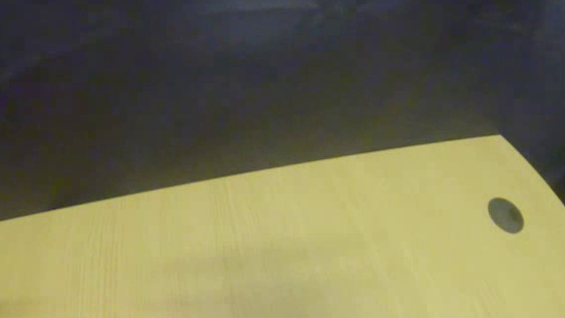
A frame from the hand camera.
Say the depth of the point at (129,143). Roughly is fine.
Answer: 29 cm.
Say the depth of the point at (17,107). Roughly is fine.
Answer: 21 cm.
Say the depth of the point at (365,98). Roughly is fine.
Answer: 34 cm.
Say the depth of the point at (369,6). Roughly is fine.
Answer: 26 cm.
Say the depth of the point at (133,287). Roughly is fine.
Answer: 23 cm.
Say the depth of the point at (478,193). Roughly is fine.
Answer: 35 cm.
